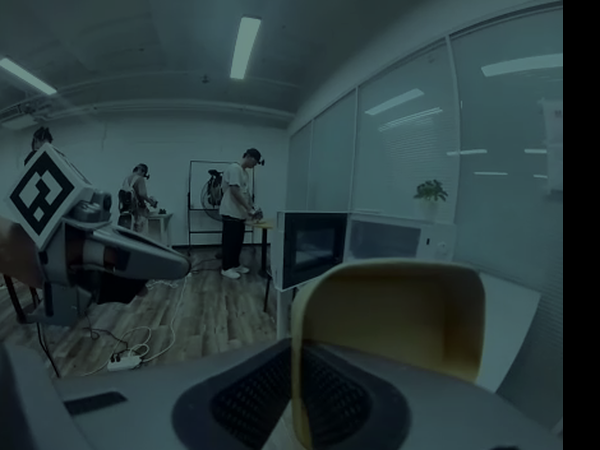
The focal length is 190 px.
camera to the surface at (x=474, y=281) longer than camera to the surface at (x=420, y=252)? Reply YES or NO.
NO
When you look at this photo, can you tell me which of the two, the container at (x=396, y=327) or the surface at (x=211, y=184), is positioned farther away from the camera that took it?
the surface at (x=211, y=184)
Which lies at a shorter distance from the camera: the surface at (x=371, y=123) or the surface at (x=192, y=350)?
the surface at (x=192, y=350)
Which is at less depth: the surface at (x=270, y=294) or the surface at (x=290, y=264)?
the surface at (x=290, y=264)
